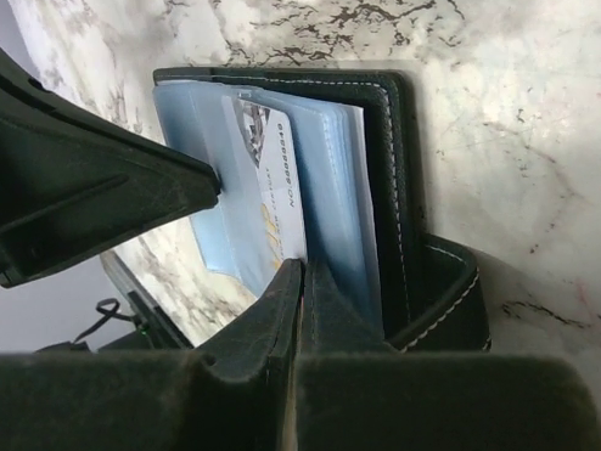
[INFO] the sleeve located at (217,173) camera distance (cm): 20
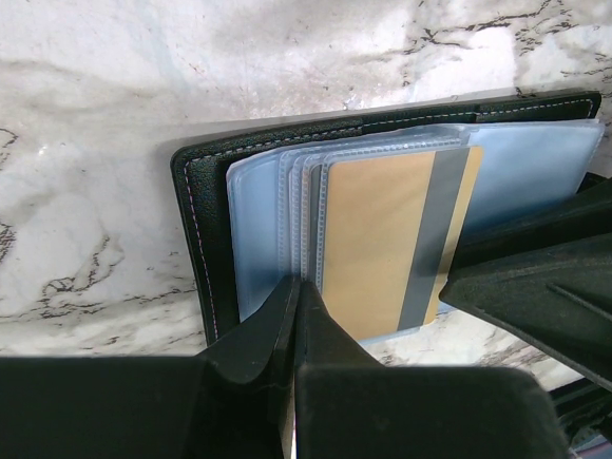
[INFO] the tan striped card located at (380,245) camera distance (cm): 15
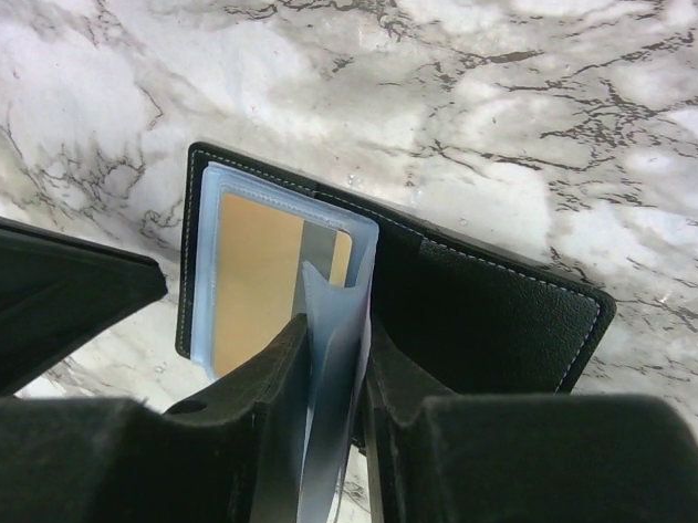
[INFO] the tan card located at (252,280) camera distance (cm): 18
